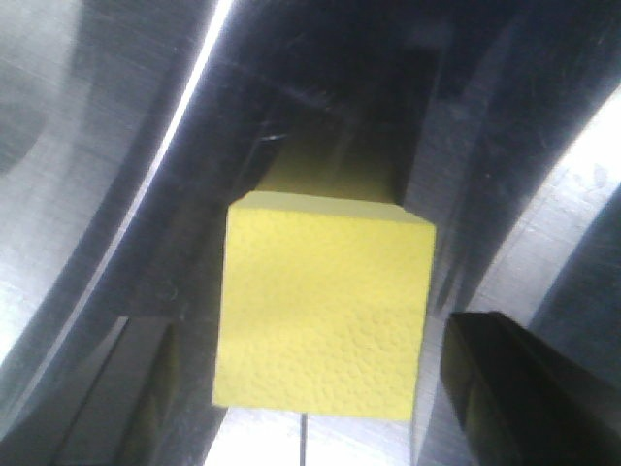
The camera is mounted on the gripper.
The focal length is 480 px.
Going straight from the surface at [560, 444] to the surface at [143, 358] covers seven centimetres.
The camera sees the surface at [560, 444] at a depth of seven centimetres.
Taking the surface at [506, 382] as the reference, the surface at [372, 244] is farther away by six centimetres.
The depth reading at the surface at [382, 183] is twenty-one centimetres.
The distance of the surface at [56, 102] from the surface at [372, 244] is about fourteen centimetres.
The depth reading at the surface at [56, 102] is twenty centimetres.
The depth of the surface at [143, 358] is nine centimetres.
